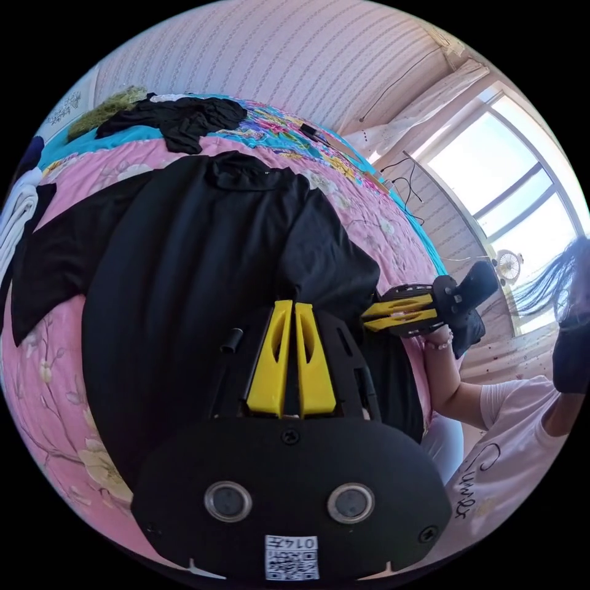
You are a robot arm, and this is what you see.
The distance from the camera to point <178, 338> is 5.8 inches.
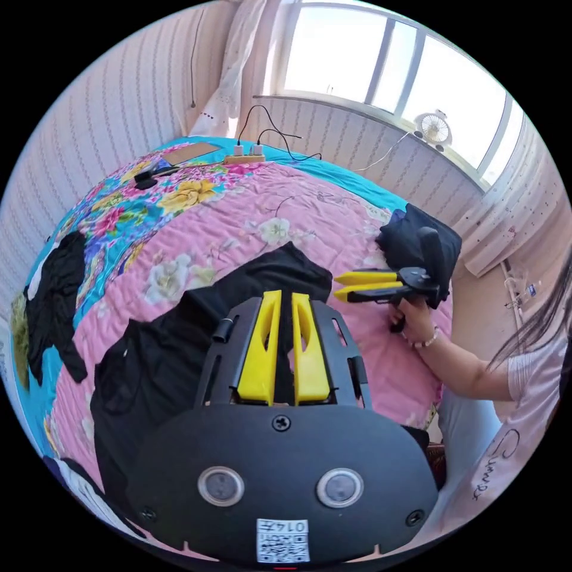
The distance from the camera to point <300, 148> is 45.1 inches.
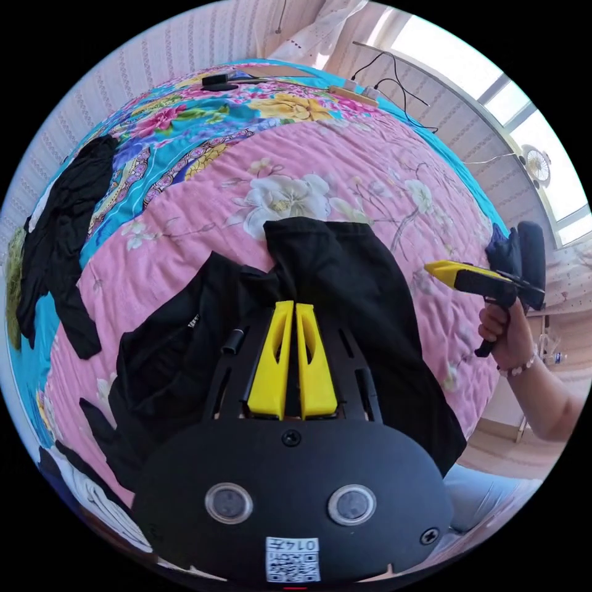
The distance from the camera to point <244, 272> is 6.2 inches.
